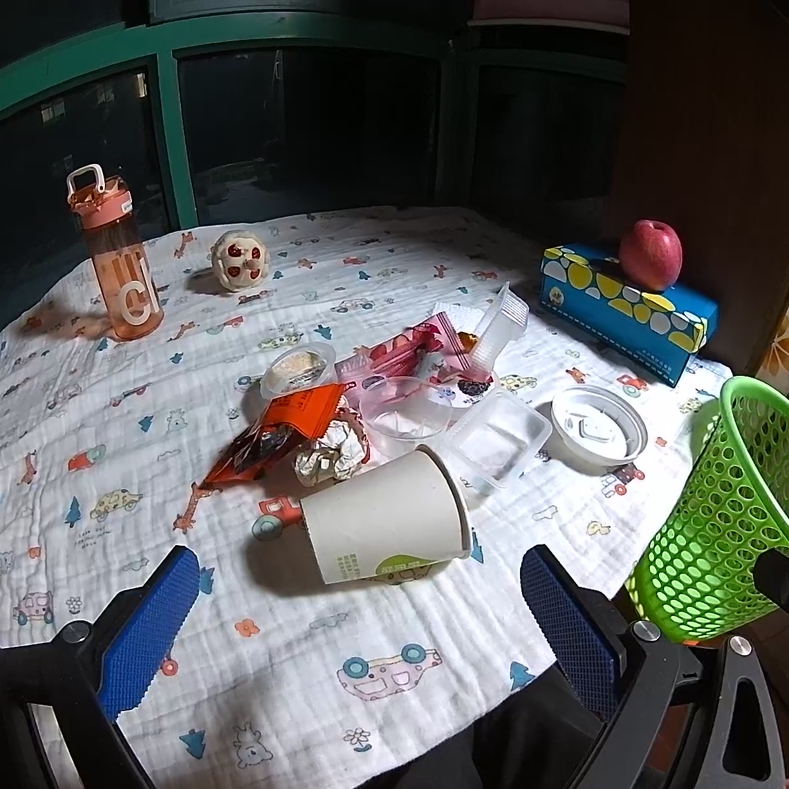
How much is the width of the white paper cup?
Close to 2.3 in.
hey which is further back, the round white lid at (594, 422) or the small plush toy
The small plush toy, it's more distant.
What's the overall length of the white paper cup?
It's about 3.3 in long.
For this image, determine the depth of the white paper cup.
Roughly 8.1 in from the viewpoint.
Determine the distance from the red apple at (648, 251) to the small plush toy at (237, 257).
Around 20.0 in, point to point.
